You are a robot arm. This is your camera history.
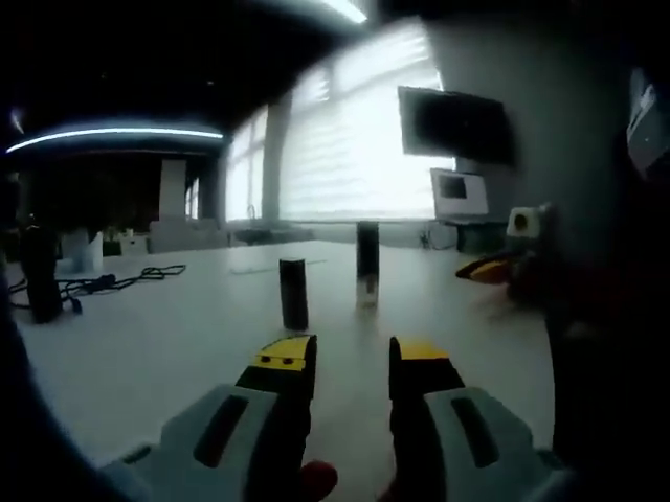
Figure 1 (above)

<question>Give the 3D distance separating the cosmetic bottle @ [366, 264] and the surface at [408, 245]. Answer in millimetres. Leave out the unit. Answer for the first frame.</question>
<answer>1173</answer>
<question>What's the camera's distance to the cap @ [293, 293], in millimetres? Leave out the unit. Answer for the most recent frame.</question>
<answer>230</answer>
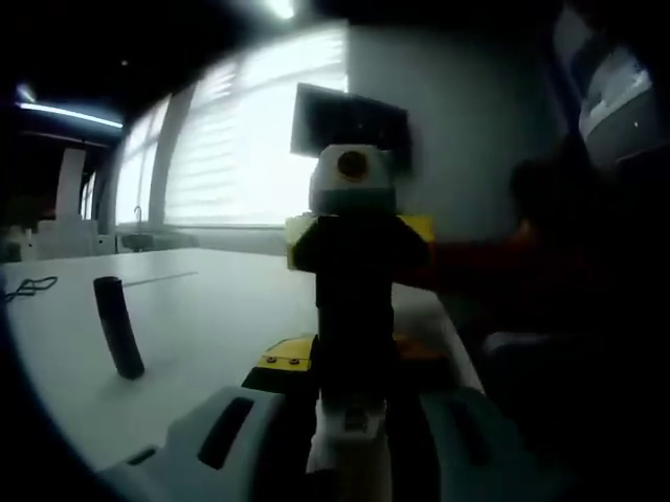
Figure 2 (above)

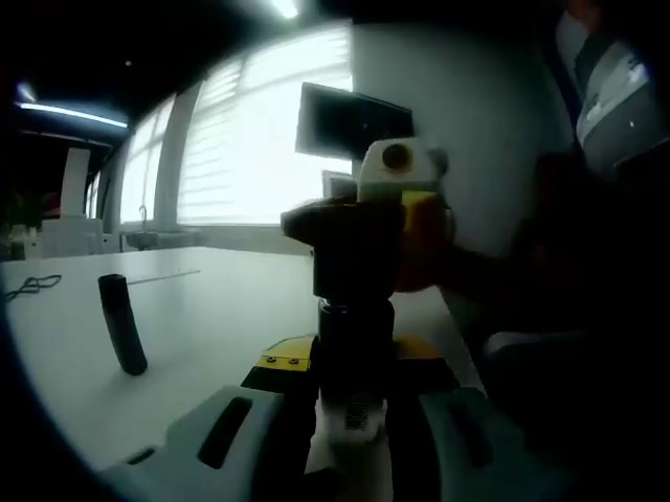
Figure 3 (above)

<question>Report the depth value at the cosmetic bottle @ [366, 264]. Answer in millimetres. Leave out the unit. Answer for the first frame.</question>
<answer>303</answer>
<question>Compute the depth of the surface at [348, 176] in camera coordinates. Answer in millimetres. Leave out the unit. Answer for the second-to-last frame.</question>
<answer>189</answer>
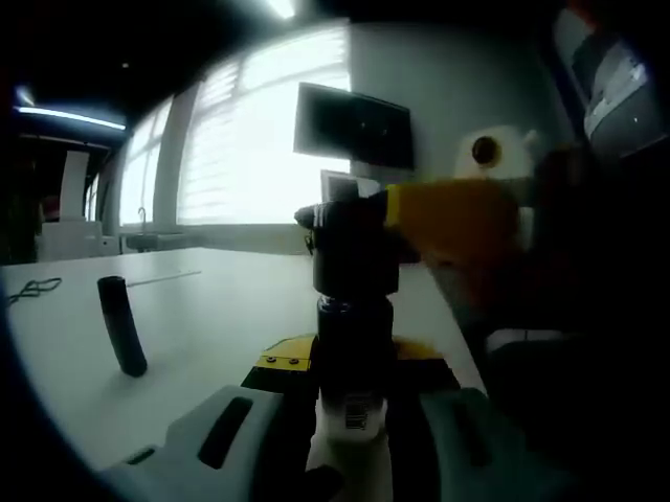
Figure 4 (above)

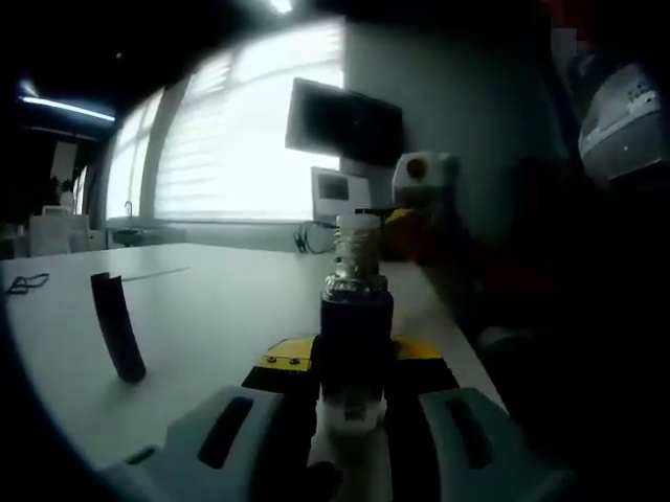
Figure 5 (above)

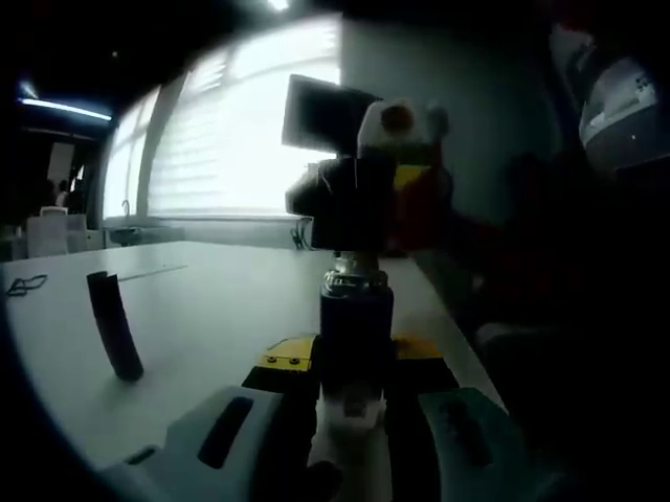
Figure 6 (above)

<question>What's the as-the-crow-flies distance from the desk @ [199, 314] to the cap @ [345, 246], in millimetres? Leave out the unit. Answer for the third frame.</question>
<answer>285</answer>
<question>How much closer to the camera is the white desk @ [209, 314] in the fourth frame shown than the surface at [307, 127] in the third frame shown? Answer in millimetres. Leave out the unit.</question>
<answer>601</answer>
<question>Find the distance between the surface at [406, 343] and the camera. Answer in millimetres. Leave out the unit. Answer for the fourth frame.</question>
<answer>97</answer>
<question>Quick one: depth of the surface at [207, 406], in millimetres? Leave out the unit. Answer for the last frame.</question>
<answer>49</answer>
